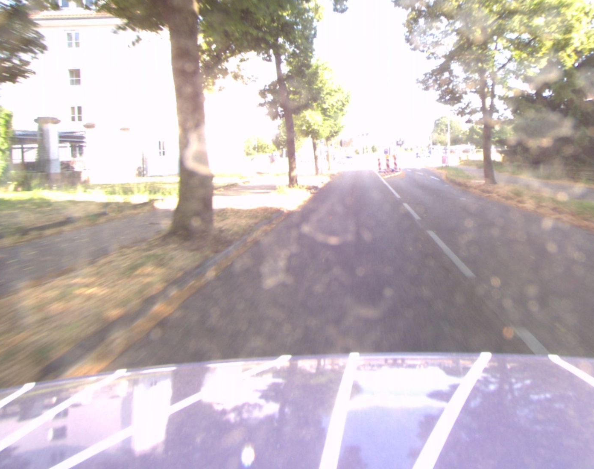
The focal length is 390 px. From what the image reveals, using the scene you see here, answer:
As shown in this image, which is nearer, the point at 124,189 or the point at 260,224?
the point at 260,224

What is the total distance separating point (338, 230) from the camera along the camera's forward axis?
29.4ft

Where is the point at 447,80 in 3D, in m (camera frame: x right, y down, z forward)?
(6.36, -6.38, 14.71)

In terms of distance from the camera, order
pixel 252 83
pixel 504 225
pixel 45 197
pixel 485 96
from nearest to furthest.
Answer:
pixel 504 225
pixel 485 96
pixel 45 197
pixel 252 83

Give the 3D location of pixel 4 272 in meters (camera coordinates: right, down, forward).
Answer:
(-4.15, 0.45, 6.61)

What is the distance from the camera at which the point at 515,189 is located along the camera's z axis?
14209 millimetres

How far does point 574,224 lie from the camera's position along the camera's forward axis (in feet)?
25.8

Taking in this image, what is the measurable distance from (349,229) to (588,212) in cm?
563

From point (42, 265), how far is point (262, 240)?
3.54m

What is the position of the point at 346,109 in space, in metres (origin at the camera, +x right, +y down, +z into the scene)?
(5.09, -12.26, 36.64)

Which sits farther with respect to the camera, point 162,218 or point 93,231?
point 162,218

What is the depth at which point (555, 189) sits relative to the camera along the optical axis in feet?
46.5

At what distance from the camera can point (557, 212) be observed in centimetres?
900

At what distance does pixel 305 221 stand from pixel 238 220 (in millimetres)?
1692

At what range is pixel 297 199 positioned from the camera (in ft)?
47.0

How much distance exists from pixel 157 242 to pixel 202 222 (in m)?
1.47

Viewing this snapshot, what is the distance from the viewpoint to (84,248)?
313 inches

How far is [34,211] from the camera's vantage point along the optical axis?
44.2 ft

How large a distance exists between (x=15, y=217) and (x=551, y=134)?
2777cm

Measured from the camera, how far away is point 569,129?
863 inches

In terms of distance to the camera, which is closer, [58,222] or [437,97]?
[58,222]

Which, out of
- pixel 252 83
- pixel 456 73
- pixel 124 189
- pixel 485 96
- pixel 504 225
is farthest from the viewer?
pixel 124 189

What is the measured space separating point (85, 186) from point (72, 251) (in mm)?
17603
